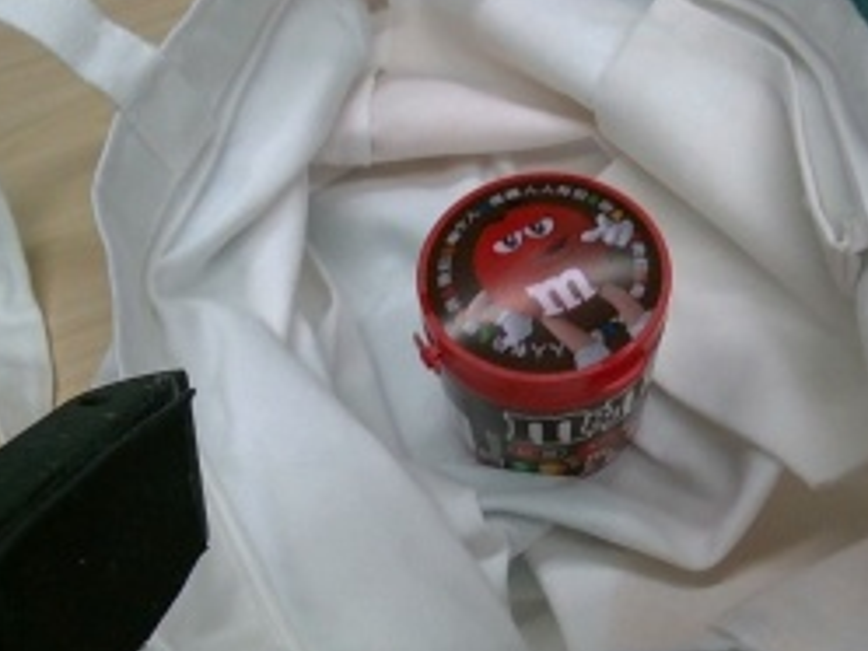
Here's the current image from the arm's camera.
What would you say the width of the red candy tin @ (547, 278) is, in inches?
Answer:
2.4 in
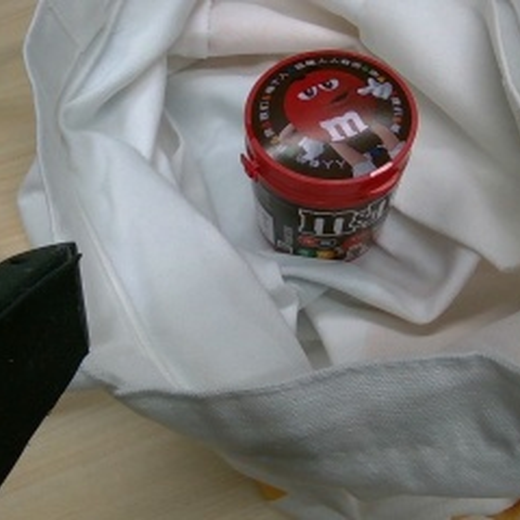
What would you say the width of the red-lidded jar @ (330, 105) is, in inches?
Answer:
2.2 in
